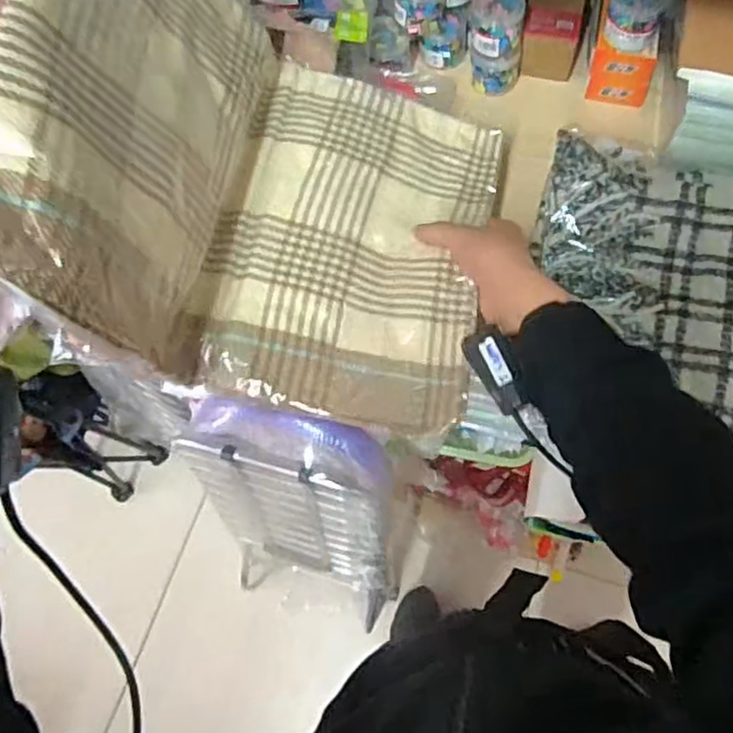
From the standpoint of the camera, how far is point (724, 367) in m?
0.55

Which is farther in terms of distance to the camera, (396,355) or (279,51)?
(279,51)

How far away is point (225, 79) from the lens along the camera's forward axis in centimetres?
55.8

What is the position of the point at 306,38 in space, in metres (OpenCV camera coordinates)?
(-0.063, -0.363, 0.687)

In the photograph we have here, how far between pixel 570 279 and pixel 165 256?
36.6 cm

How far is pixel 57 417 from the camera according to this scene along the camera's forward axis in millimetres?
1278

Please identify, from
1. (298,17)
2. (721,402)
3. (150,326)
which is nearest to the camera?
(150,326)

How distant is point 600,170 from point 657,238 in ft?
0.30

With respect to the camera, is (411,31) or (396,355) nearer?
(396,355)

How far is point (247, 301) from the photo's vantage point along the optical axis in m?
0.58

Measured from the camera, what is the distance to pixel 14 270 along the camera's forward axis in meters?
0.37

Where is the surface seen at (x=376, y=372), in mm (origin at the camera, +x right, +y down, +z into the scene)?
(13, 2, 564)

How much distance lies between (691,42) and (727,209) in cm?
17.9

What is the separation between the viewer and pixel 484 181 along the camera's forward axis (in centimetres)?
64.5

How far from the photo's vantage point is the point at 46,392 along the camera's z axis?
122.9cm

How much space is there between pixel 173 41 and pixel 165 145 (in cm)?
9.6

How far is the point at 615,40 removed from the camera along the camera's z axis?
65.5cm

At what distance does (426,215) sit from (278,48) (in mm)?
244

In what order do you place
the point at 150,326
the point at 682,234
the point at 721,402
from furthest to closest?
1. the point at 682,234
2. the point at 721,402
3. the point at 150,326

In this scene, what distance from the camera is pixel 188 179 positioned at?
0.51 m

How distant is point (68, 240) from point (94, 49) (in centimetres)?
14.5

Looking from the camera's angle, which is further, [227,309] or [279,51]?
[279,51]

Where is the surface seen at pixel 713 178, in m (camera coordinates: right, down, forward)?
(0.372, -0.203, 0.627)
